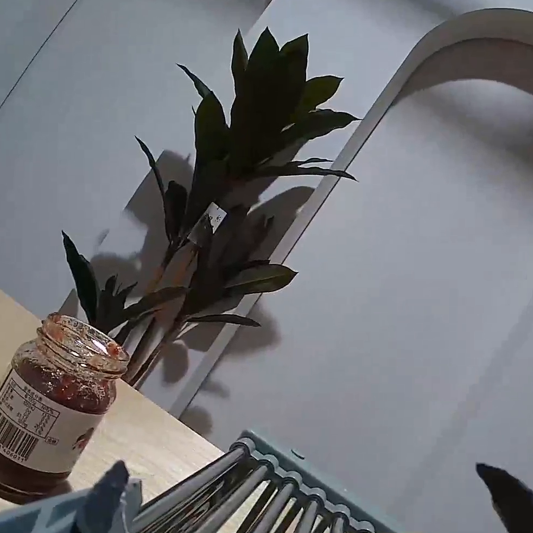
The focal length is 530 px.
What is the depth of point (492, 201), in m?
1.810
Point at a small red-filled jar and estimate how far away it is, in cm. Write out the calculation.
Position in the image: (34, 429)
Edge pixels: (0, 384), (89, 437)
Size in the image = √((89 − 0)² + (437 − 384)²) = 104 px
True size ≈ 5.3 cm
Distance = focal length × true size ÷ size in the image = 530 × 5.3 ÷ 104 = 27.0 cm
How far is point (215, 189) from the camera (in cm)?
144.1
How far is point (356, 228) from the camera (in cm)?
183.9
